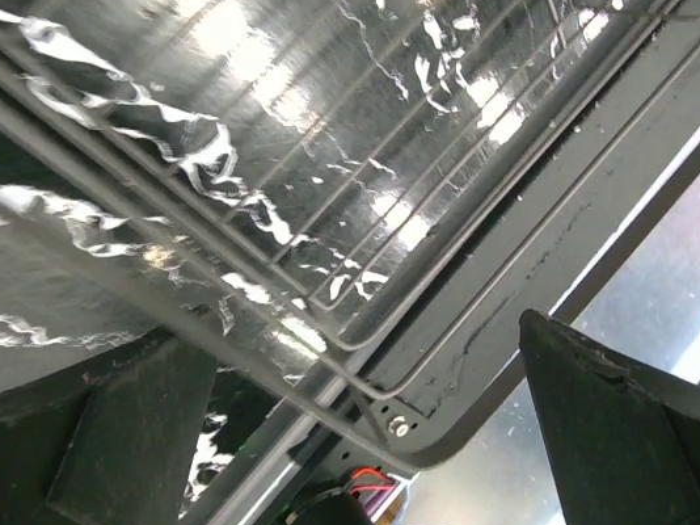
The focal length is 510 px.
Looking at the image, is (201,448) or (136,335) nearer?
(136,335)

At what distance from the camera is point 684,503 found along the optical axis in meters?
0.071

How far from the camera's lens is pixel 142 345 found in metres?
0.110

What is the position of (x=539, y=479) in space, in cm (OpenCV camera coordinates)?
(20.4, 23.3, 53.9)

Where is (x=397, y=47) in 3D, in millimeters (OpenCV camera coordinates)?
(23, -103, 243)

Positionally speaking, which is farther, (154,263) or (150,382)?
(154,263)

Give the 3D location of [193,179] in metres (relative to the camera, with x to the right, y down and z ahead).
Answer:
(-0.067, -0.036, 0.222)

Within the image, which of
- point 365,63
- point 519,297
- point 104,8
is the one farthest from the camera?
point 519,297

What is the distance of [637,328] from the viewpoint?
517mm

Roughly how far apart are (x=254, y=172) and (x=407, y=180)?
3.47 inches

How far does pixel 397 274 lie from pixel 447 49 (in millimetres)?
130

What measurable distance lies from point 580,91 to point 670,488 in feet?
1.000

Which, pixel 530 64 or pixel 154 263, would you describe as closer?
pixel 154 263

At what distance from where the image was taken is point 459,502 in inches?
18.66

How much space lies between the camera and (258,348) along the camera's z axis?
0.279 meters

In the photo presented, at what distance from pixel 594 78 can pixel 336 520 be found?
32.9 centimetres

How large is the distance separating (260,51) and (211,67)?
0.021 meters

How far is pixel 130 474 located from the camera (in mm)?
95

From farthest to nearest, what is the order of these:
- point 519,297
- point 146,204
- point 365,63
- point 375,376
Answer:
point 519,297
point 375,376
point 365,63
point 146,204

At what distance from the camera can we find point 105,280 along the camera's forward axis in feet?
0.727

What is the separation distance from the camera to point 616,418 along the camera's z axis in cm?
9.0

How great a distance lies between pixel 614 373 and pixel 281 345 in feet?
0.697

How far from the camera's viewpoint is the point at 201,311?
9.89 inches
